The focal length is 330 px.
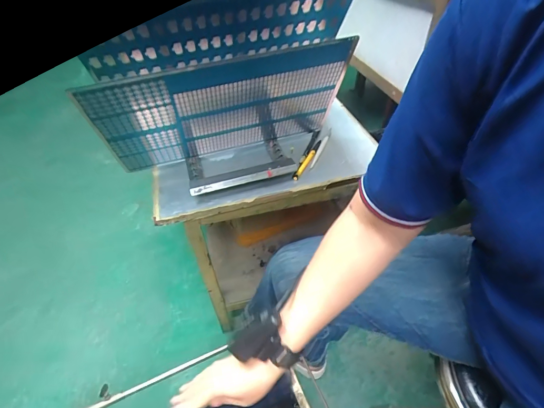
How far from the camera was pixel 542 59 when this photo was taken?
19.4cm

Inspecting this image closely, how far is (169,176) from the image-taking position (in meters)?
0.655

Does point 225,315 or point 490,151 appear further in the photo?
point 225,315

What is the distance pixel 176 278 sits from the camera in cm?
106.1

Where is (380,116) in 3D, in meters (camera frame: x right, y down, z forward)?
(0.532, -0.427, 1.592)

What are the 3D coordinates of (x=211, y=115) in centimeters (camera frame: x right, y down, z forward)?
(-10.2, -15.0, 55.2)

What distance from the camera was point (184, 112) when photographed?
516mm

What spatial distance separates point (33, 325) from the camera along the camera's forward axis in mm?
960

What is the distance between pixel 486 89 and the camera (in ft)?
0.727

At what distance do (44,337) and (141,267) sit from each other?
0.330m

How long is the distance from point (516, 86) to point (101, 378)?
103.1 cm

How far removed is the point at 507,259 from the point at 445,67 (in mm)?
160

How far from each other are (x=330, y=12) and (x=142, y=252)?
989 mm

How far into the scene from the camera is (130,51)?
50.9 centimetres

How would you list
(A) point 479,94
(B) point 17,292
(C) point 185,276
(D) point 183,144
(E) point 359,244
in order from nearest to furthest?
(A) point 479,94, (E) point 359,244, (D) point 183,144, (C) point 185,276, (B) point 17,292

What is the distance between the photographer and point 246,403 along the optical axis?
0.412 meters

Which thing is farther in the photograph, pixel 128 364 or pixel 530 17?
pixel 128 364

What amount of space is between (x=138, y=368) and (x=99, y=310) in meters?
0.281

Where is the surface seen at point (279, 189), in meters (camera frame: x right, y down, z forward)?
(0.013, -0.027, 0.608)

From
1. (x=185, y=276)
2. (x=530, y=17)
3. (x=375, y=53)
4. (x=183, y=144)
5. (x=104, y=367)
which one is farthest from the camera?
(x=185, y=276)

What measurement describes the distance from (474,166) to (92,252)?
152.4 cm

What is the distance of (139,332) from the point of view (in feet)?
3.163

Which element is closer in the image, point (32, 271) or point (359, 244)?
point (359, 244)
